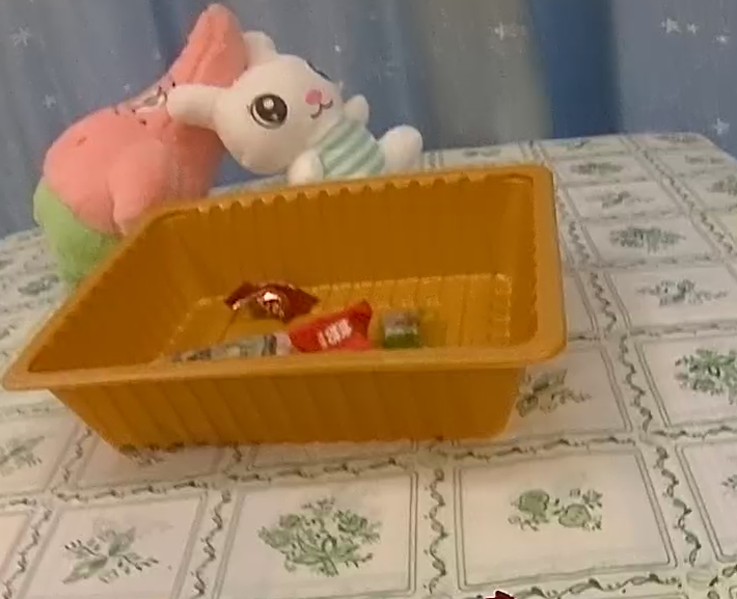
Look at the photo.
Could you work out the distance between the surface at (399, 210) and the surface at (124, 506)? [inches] Approximately 9.6 inches
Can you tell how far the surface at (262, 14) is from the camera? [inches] Approximately 34.0 inches
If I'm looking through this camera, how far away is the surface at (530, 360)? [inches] Approximately 11.6 inches
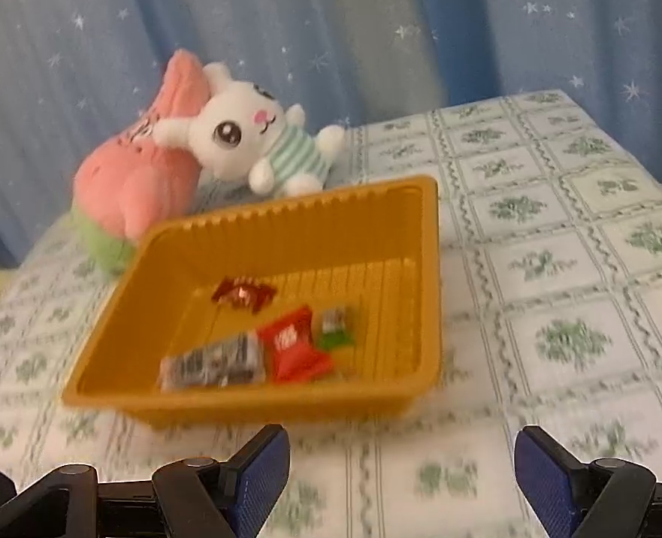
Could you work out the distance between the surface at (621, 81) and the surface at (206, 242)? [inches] Approximately 24.8 inches
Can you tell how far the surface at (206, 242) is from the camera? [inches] Approximately 19.8 inches
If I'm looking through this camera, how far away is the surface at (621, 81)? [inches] Approximately 28.3 inches
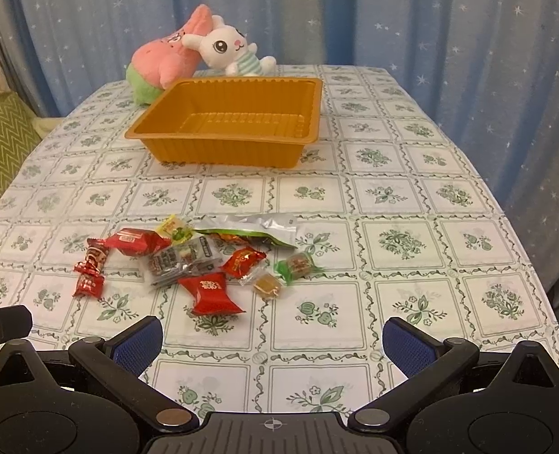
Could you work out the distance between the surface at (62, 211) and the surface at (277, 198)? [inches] Approximately 12.4 inches
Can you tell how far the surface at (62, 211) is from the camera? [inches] Approximately 16.7 inches
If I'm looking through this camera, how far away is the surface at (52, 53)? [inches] Approximately 40.6 inches
